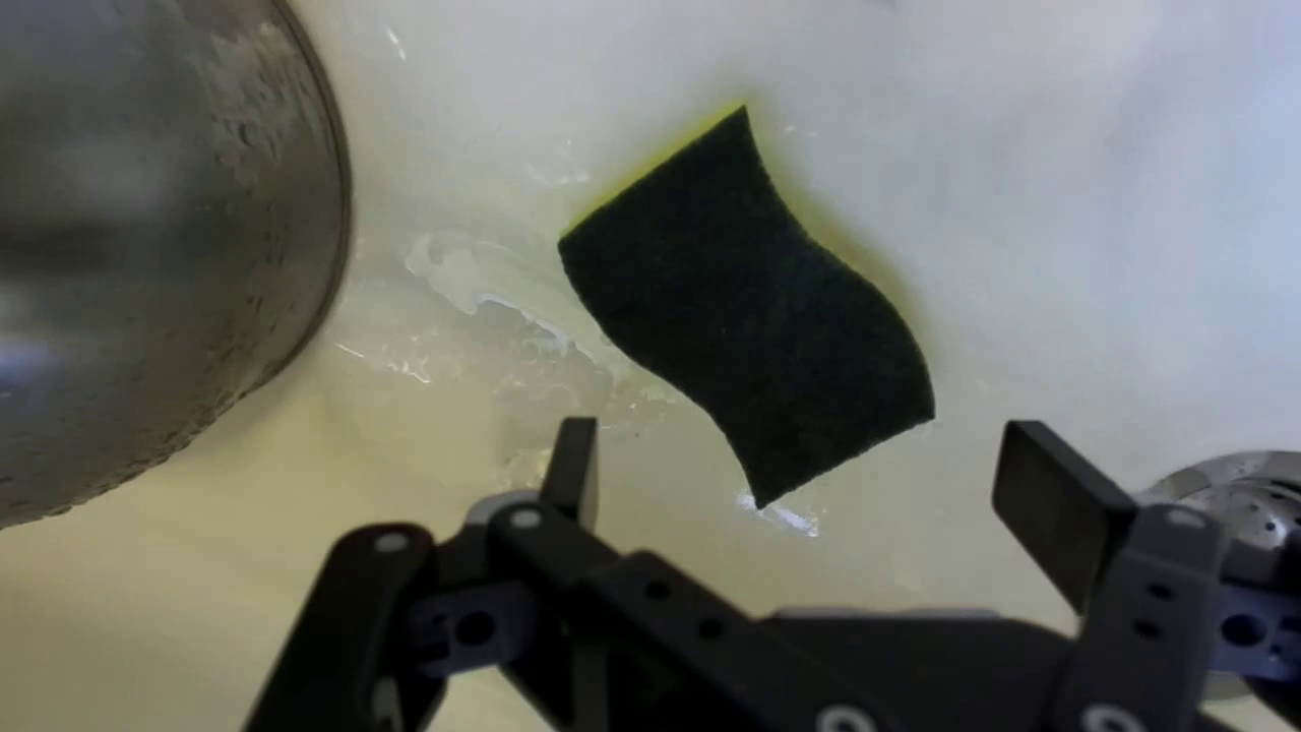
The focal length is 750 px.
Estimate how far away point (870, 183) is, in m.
0.23
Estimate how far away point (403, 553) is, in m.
0.10
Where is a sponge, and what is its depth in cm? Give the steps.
Position in the image: (720, 298)
Endpoints: (642, 178), (852, 458)
Span in the image = √((852 - 642)² + (458 - 178)²) = 350 px
True span ≈ 11.2 cm
Distance = focal length × true span / span in the image = 750 × 11.2 / 350 = 24.0 cm
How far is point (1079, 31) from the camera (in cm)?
21.1
